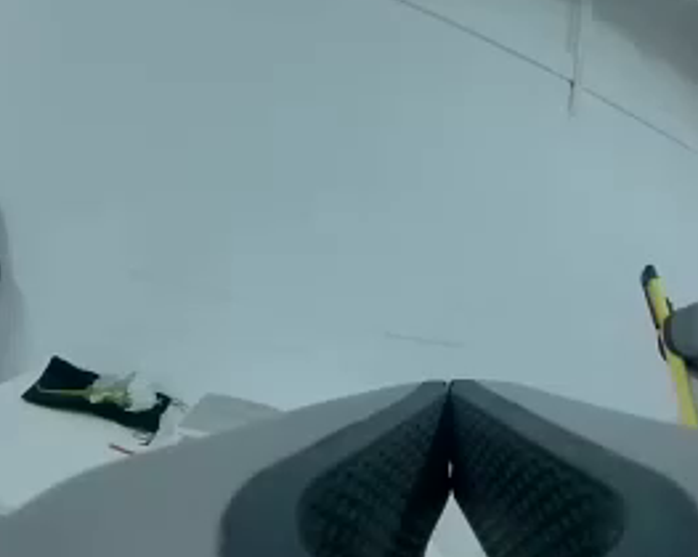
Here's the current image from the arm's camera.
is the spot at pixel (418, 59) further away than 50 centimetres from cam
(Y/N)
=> Y.
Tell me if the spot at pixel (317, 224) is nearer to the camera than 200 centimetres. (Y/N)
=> Y.
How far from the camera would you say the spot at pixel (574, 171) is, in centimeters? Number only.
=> 131.1
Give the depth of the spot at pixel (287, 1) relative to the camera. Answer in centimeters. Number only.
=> 109.3
